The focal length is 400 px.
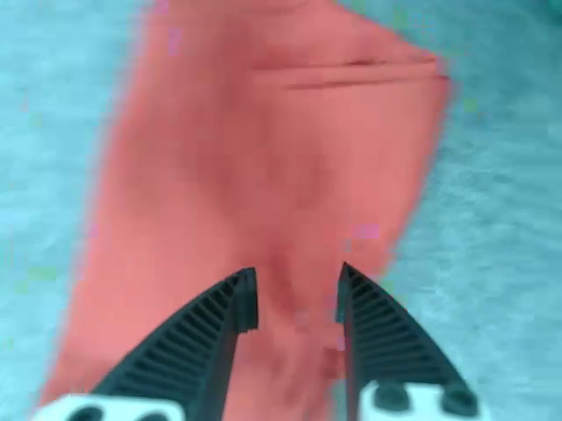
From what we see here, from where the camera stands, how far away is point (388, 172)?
17.8cm

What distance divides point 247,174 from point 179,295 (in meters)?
0.07

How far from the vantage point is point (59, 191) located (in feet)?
0.67

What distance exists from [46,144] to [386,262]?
17.8cm

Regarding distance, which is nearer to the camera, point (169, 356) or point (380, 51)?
point (169, 356)

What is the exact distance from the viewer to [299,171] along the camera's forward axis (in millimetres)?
183

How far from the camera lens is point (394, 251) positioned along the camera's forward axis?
0.18 metres

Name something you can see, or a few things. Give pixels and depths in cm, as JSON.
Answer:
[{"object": "red shirt", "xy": [264, 159], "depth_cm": 18.6}]

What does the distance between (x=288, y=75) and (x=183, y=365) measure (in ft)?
0.45

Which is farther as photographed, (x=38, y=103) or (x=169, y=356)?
(x=38, y=103)

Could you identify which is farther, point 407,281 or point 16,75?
point 16,75

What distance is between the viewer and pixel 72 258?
7.98 inches

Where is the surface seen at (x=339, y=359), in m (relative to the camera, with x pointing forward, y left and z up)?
(0.184, -0.028, -0.068)

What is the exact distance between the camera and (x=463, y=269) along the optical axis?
0.17m

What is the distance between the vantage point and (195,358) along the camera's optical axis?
91mm

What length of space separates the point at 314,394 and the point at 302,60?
0.15 m

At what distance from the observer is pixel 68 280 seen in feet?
0.67

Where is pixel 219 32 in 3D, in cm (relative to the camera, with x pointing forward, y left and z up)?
(18.8, 2.9, 8.5)
